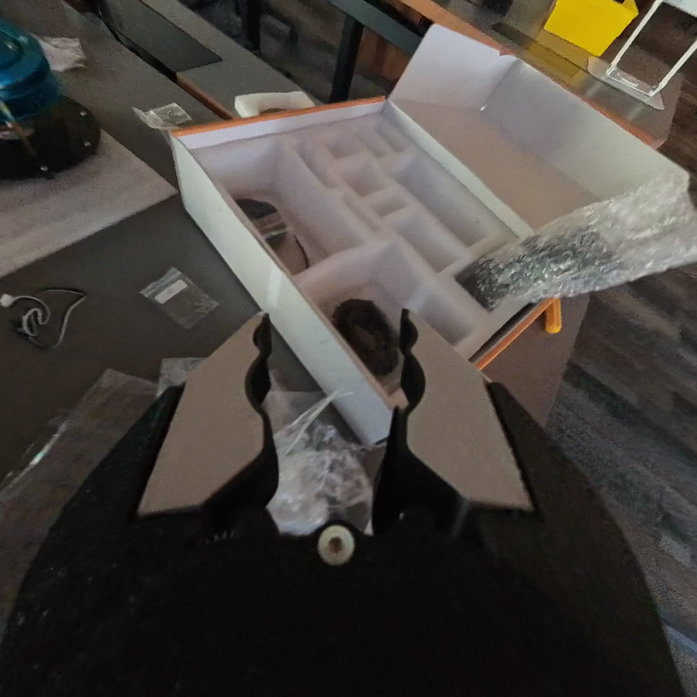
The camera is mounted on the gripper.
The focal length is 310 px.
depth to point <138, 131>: 393 millimeters
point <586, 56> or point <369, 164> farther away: point <586, 56>
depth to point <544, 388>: 381 millimeters
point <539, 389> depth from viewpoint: 379 millimeters
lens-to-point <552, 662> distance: 41 millimeters
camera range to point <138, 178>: 357 millimeters
